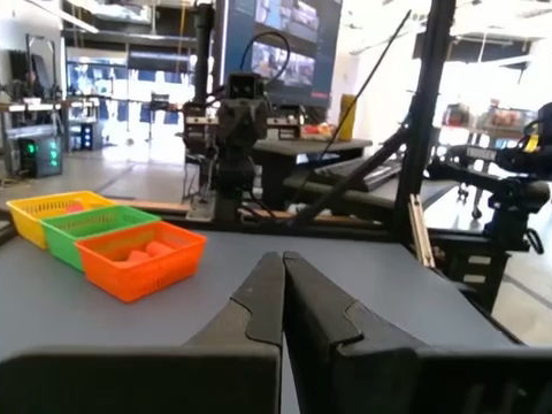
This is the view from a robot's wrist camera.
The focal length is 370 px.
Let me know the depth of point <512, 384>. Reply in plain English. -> Around 0.04 metres.
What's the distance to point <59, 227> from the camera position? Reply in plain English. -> Somewhere near 0.55 metres.
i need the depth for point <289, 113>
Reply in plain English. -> The camera is 0.60 metres from point <289, 113>.
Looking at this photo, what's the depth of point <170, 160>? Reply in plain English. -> Point <170, 160> sits about 4.97 metres away.
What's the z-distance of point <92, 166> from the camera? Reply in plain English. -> 4.52 metres or so.
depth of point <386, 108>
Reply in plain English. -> Looks like 3.87 metres.
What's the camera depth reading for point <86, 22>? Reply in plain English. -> Somewhere near 4.71 metres.
